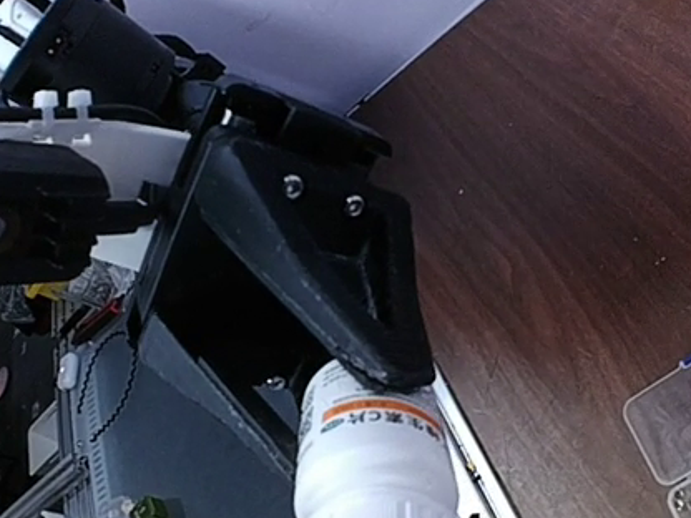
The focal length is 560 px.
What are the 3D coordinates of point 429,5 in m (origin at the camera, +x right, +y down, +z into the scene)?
(0.106, -0.319, 0.658)

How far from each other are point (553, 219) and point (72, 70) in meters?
0.381

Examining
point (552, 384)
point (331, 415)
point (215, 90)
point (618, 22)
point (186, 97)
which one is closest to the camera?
point (331, 415)

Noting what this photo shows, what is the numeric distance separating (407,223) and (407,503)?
0.317 feet

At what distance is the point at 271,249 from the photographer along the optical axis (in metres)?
0.131

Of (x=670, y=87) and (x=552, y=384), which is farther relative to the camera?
(x=670, y=87)

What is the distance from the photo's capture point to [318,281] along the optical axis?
0.125 metres

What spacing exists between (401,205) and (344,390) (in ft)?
0.242

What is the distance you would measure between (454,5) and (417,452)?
2.248 feet

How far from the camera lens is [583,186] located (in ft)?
1.451

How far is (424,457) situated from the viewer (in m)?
0.099

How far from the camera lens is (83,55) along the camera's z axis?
19.0 cm

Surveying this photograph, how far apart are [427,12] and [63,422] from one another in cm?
78.6

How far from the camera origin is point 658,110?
42.3cm

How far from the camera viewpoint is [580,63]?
0.490 m

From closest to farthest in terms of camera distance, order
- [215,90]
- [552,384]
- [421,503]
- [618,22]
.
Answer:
[421,503] < [215,90] < [552,384] < [618,22]

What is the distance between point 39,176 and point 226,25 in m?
0.538

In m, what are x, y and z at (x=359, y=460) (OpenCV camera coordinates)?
(0.003, 0.036, 0.096)

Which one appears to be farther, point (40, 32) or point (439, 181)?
point (439, 181)

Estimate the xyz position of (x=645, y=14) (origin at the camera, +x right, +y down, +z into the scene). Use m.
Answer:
(0.295, -0.239, 0.465)

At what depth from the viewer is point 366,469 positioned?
94 millimetres

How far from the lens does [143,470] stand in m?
0.619
